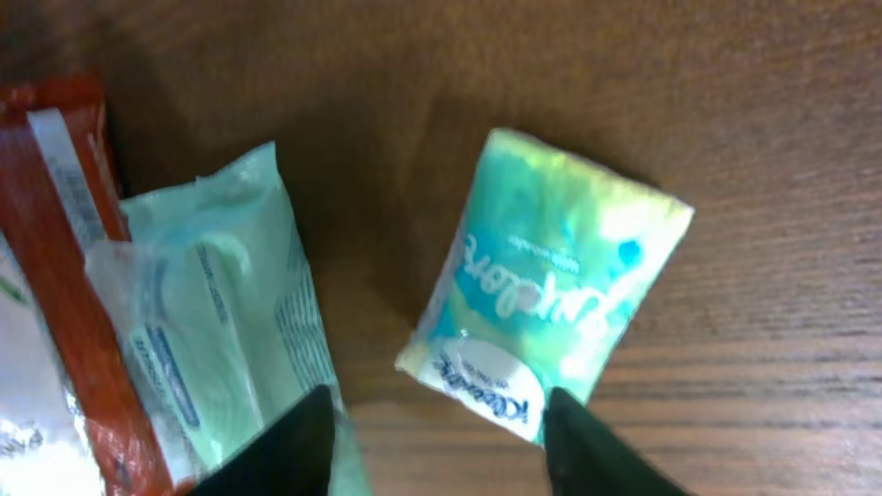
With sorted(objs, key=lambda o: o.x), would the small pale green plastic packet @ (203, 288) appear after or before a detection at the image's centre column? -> before
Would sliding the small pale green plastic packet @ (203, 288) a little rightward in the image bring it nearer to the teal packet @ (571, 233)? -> yes
